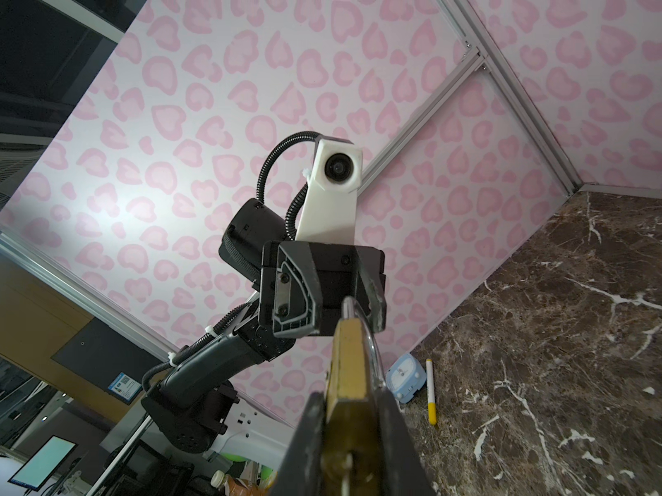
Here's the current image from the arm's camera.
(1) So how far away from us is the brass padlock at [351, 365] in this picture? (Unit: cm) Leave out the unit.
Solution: 8.6
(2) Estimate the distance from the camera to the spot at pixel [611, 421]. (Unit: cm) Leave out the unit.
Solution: 34.0
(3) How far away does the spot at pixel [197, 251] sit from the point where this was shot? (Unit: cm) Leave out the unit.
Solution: 72.3
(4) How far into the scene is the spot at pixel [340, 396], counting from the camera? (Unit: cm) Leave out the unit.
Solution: 7.5
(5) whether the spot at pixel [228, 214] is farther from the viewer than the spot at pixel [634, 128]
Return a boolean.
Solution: true
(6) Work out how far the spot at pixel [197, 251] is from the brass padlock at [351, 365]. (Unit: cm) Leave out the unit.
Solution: 72.1
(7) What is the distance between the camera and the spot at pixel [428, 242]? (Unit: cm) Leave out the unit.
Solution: 73.3
